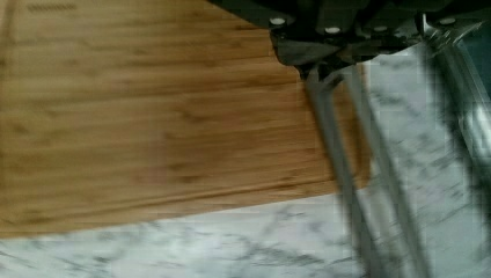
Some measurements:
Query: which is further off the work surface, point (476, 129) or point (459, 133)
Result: point (476, 129)
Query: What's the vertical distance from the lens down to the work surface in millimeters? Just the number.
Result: 399
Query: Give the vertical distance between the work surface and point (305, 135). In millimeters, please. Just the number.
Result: 15
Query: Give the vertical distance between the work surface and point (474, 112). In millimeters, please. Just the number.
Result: 33
